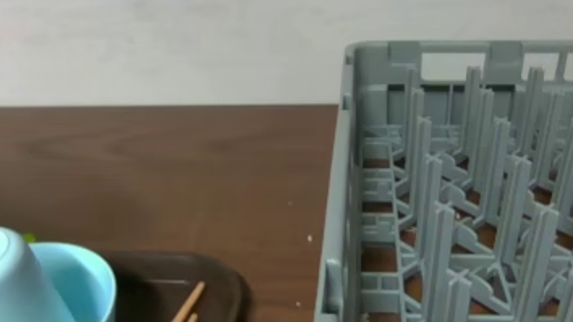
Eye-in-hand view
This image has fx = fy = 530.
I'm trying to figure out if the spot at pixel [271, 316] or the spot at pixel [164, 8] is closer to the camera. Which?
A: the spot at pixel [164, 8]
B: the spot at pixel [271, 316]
B: the spot at pixel [271, 316]
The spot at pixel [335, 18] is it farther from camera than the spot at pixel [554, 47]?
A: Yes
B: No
A: Yes
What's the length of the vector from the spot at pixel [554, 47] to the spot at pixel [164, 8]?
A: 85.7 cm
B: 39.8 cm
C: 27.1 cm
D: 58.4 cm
B: 39.8 cm
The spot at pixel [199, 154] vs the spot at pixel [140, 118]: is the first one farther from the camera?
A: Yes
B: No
B: No
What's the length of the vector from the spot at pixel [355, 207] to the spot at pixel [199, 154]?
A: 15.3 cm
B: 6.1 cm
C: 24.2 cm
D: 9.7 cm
C: 24.2 cm
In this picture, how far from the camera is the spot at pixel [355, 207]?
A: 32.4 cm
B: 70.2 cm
A: 32.4 cm
